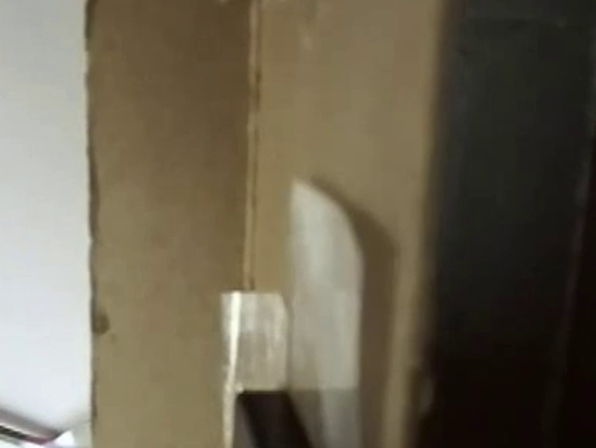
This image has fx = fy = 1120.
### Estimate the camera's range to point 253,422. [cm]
15.4 centimetres

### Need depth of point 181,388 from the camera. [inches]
7.9 inches

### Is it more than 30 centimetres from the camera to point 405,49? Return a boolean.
False

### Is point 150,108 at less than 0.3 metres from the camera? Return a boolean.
True

